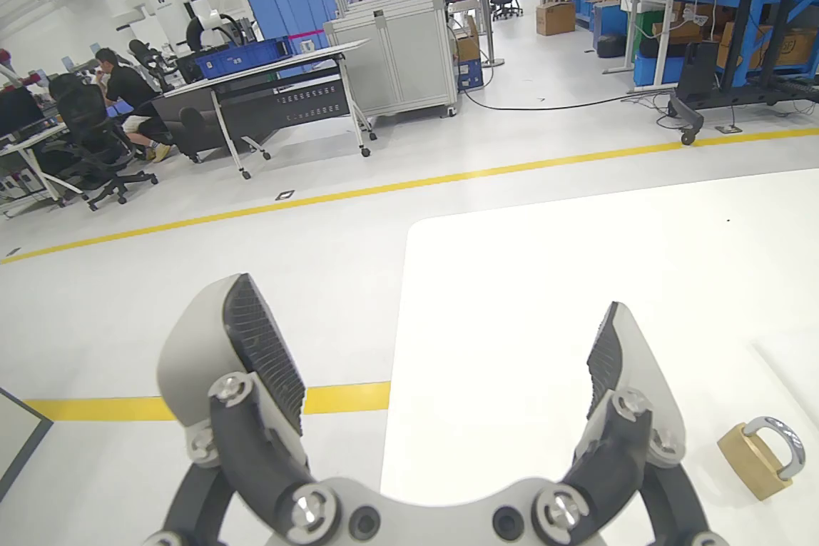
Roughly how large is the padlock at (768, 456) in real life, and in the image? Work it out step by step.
Actual size ≈ 4.4 cm
Opposite edges: (744, 423), (789, 486)
Size in pixels = √((789 − 744)² + (486 − 423)²) = 77 px
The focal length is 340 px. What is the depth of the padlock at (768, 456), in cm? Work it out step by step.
Distance from the camera = focal length × actual size / size in pixels = 340 × 4.4 / 77 = 19.4 cm
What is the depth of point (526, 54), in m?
4.008
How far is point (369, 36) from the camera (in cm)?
276.5
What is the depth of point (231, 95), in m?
2.599
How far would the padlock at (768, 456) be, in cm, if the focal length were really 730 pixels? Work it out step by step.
Distance from the camera = focal length × actual size / size in pixels = 730 × 4.4 / 77 = 41.7 cm
